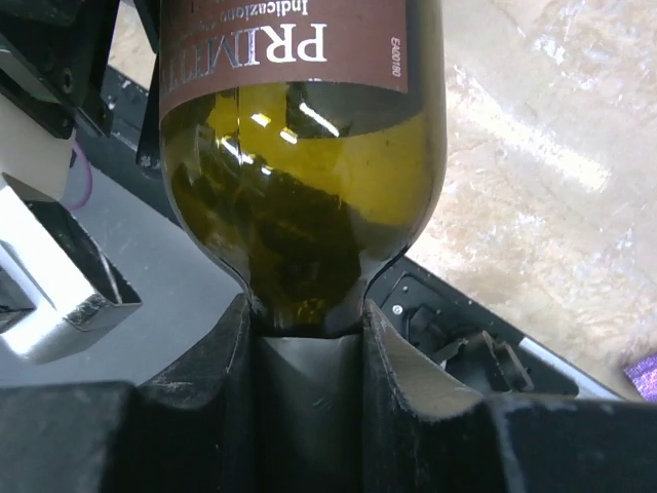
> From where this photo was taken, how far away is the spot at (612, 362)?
42.9 cm.
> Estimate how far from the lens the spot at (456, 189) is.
43.6 cm.
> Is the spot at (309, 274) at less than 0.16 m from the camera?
Yes.
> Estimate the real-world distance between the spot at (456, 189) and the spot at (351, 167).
36.4 cm.
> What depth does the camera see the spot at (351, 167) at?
9.4 cm.
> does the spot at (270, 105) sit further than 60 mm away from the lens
Yes.
